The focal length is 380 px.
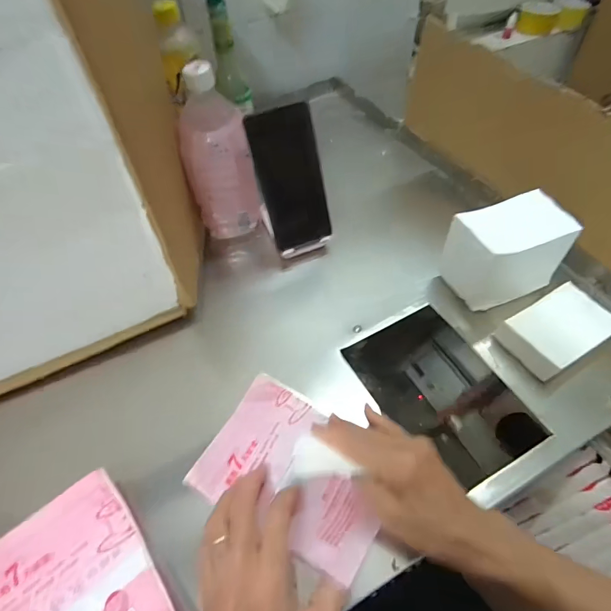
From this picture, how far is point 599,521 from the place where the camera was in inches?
13.95

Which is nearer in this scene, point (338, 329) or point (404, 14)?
point (338, 329)

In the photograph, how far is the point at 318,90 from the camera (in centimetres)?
74.7

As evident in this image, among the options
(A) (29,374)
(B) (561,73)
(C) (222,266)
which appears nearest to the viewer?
(A) (29,374)

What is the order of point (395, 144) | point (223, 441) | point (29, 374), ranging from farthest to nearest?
point (395, 144)
point (29, 374)
point (223, 441)

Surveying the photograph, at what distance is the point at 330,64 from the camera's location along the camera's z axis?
2.320ft

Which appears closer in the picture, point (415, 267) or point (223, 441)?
point (223, 441)

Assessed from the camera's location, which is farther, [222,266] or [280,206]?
[222,266]

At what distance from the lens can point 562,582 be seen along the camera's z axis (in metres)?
0.25

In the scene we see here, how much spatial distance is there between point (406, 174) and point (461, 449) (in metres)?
0.41

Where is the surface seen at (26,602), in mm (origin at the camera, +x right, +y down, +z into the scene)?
(-208, 221, 285)

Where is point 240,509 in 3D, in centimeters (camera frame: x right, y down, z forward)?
(-5.0, 15.5, 29.2)

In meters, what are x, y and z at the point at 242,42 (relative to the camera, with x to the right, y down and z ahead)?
(-0.109, -0.455, 0.662)

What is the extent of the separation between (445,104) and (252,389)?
1.528 ft

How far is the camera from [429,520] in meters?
0.27

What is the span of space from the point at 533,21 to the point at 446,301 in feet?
3.29

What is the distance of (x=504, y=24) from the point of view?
0.93m

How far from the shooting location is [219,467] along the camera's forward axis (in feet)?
1.14

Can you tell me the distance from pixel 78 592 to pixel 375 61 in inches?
34.53

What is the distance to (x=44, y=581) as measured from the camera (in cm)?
29.2

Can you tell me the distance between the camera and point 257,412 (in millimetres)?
373

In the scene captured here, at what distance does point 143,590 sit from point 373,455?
0.642 ft

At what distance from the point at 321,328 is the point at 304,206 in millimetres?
171
